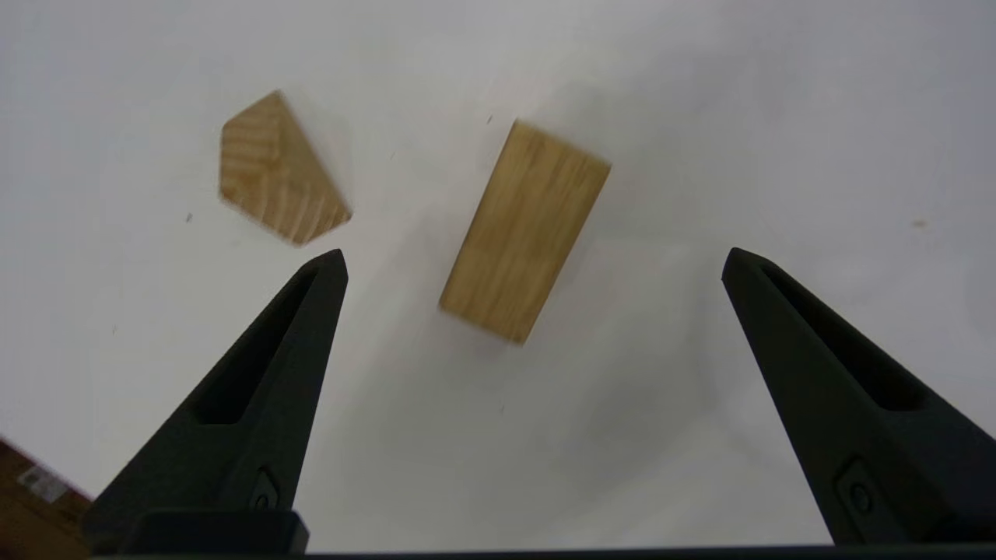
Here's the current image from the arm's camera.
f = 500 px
Which way does the triangular block @ 276,171 slide in the picture if it's pulled toward the arched block @ 524,230, left or right?
=> right
To help a person at the camera spot the triangular block @ 276,171, should I tell them it's right or left of the arched block @ 524,230?
=> left
